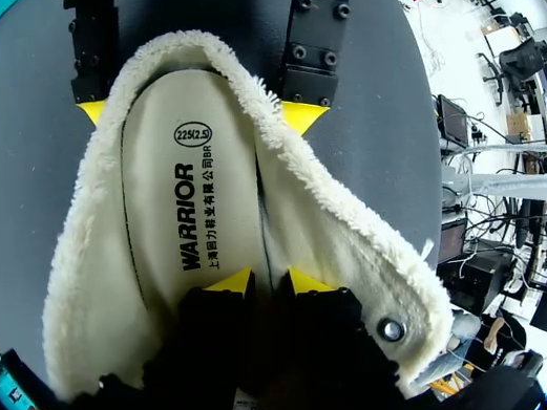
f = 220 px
Distance, the insole at (192,207) to point (227,271)?
1.3 inches.
How far does the insole at (192,207) lie from the point of view of this shot?
3.7 inches.
what is distance of point (407,192) to the camera
5.8 inches.
